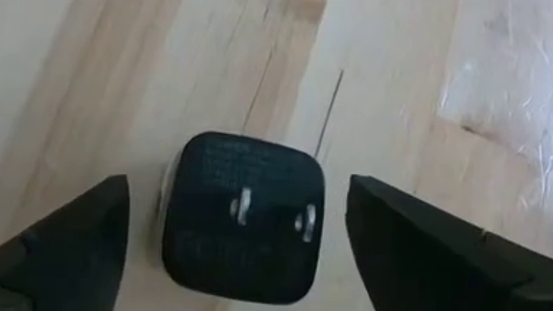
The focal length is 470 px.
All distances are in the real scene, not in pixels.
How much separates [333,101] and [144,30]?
61 mm

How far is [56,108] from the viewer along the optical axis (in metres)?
0.120

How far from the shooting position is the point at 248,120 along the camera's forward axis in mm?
139

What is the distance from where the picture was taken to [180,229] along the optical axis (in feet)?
0.308

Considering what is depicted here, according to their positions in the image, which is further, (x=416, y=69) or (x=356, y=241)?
(x=416, y=69)

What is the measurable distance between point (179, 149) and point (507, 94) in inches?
4.53

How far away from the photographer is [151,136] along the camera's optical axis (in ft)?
0.420

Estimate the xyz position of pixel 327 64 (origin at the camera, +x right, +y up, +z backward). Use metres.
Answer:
(0.016, 0.029, -0.151)

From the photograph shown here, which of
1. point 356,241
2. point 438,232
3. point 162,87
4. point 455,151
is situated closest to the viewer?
point 438,232

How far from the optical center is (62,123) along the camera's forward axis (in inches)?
4.73

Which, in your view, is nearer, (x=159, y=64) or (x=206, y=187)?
(x=206, y=187)

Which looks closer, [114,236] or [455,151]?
[114,236]

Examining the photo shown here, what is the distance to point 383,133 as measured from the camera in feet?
0.502

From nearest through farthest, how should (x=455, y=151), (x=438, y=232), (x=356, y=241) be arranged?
(x=438, y=232)
(x=356, y=241)
(x=455, y=151)

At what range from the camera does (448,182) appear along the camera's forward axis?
15.8 centimetres

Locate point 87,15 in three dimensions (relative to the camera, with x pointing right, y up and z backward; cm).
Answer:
(-5.4, 4.0, -12.7)

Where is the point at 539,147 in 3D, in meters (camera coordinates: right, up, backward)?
(0.087, 0.003, -0.172)

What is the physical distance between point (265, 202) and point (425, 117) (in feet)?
0.266

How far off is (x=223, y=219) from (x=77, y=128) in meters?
0.054

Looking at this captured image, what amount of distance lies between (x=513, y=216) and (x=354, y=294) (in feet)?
0.200

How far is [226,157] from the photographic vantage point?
0.100 meters

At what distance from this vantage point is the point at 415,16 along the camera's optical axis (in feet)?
0.543

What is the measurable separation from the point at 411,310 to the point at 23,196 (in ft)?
0.305
